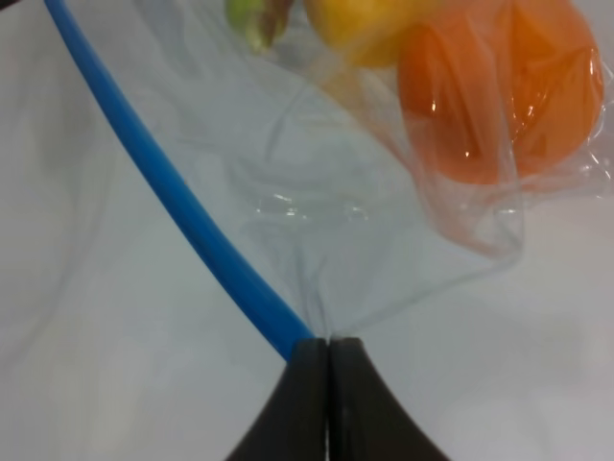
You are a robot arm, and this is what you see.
1. Tell me how far into the scene the spot at pixel <490, 430> sits, measured from the camera.
A: 9 inches
B: 17 inches
A
2. Where along the depth axis is the spot at pixel <24, 330>, counting from the camera?
A: 8 inches
B: 5 inches
C: 13 inches
C
3. From the camera, how far is the spot at pixel <571, 240>?
A: 22 inches
B: 14 inches
C: 10 inches
D: 32 inches
C
